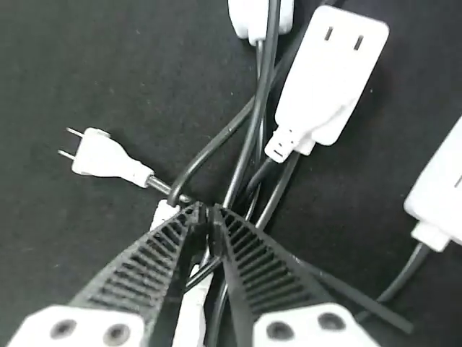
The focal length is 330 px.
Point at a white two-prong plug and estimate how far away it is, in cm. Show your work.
Position in the image: (99, 157)
Endpoints: (103, 176), (111, 138)
Span in pixels = √((111 - 103)² + (176 - 138)²) = 39 px
Physical span ≈ 2.0 cm
Distance = focal length × physical span / span in pixels = 330 × 2.0 / 39 = 16.9 cm
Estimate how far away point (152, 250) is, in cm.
10.1
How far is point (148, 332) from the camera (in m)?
0.075
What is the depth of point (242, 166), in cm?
14.5
